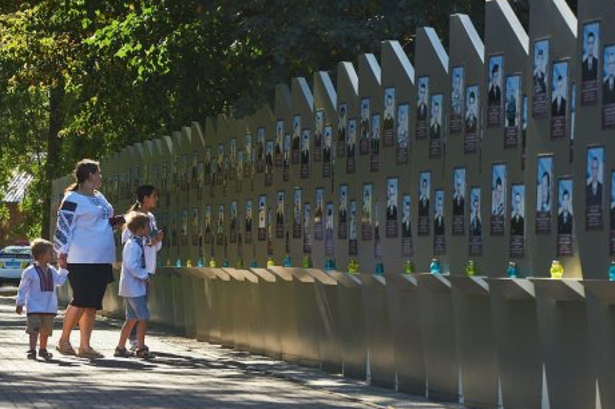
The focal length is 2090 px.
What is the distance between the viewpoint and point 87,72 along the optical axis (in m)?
32.1

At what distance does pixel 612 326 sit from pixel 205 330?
43.4ft

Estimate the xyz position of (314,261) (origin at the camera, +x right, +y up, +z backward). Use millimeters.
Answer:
(72, -553, -20373)

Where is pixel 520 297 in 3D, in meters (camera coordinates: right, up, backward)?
(1.46, -0.63, -14.29)

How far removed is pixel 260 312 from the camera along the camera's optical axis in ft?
74.0

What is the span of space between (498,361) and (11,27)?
28055mm

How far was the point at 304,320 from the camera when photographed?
67.5 feet

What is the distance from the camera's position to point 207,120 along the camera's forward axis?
26175 millimetres

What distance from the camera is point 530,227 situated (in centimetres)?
1431

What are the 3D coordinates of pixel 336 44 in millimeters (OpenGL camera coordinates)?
(341, 1898, -24868)

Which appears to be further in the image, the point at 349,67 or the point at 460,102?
the point at 349,67

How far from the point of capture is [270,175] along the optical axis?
22423 millimetres

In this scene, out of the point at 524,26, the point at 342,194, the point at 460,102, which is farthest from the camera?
the point at 524,26

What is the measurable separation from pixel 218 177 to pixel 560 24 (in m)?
11.9

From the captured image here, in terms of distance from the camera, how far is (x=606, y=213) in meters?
13.0

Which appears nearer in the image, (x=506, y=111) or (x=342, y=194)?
(x=506, y=111)

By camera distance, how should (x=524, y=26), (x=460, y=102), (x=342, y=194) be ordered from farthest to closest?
(x=524, y=26)
(x=342, y=194)
(x=460, y=102)

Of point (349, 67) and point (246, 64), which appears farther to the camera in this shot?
point (246, 64)

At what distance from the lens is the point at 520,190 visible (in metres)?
14.6

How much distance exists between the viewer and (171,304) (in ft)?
93.5

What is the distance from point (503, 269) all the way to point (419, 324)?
85.4 inches

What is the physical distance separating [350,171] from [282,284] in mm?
2657

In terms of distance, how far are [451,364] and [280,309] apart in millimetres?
5614
